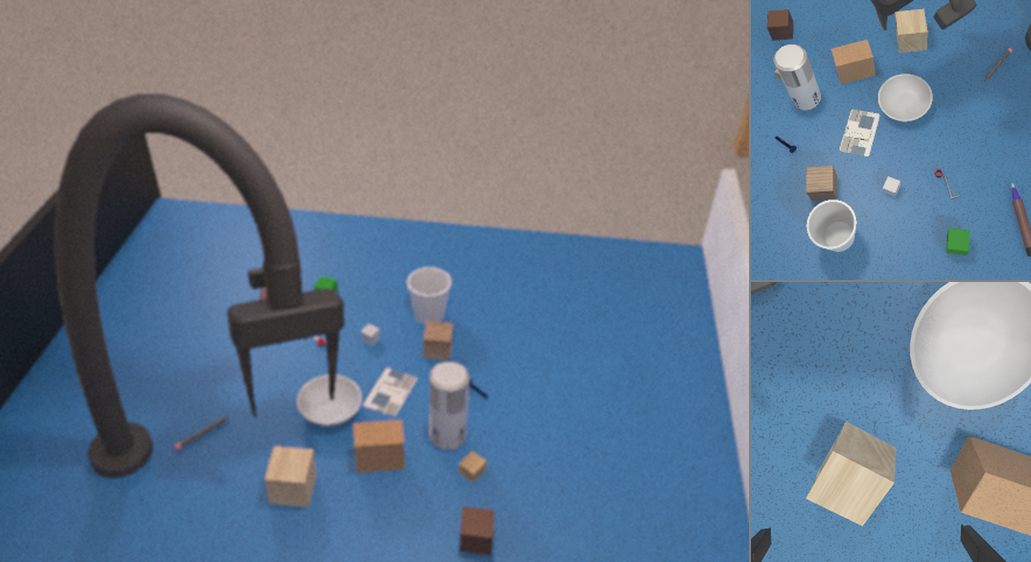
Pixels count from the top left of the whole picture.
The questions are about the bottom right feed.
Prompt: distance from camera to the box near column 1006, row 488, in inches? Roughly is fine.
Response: 9 in

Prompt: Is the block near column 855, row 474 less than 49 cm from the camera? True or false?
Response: true

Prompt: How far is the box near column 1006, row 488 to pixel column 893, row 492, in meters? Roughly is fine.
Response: 0.12 m

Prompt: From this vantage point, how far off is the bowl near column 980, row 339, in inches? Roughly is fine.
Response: 9 in

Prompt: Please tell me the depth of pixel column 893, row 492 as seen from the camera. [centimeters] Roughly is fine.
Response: 30 cm

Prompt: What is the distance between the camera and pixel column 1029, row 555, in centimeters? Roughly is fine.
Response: 33 cm

